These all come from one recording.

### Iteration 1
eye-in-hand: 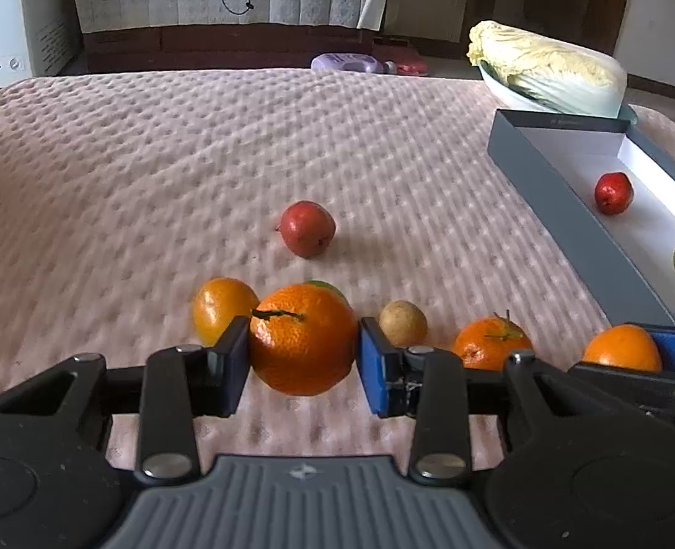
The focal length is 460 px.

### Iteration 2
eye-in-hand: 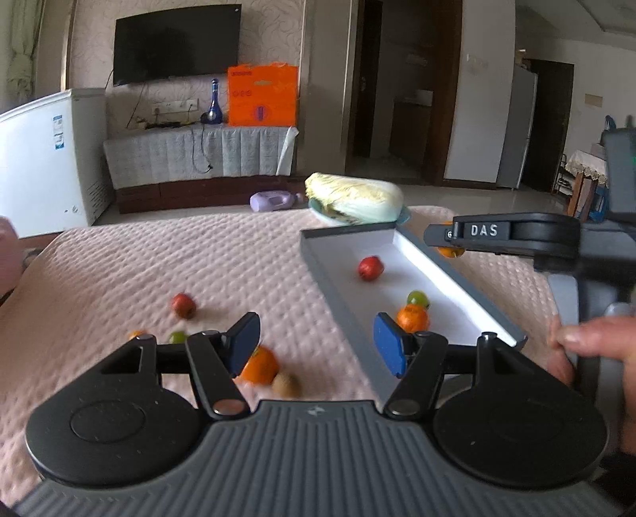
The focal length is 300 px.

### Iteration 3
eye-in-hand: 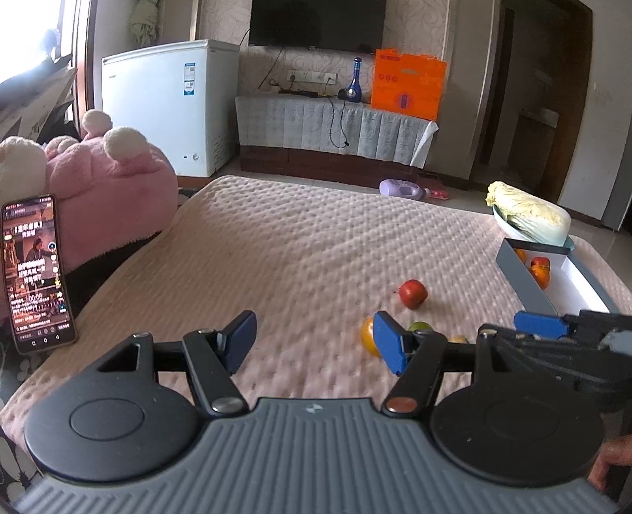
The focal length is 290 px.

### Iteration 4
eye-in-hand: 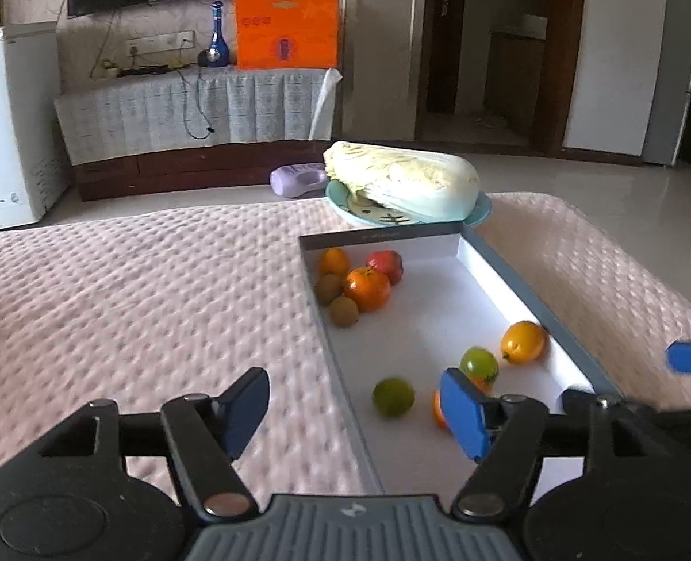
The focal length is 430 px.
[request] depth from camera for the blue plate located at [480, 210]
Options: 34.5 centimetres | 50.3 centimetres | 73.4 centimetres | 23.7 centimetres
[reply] 50.3 centimetres
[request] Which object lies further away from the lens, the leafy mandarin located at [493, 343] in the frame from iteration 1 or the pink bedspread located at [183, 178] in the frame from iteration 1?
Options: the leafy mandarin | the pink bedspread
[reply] the pink bedspread
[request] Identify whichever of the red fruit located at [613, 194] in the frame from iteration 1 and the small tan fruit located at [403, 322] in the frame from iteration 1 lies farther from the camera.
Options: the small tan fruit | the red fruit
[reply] the red fruit
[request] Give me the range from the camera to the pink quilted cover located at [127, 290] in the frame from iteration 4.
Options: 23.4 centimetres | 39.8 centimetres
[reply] 39.8 centimetres
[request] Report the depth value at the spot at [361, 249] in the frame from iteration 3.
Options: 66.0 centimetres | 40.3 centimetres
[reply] 40.3 centimetres
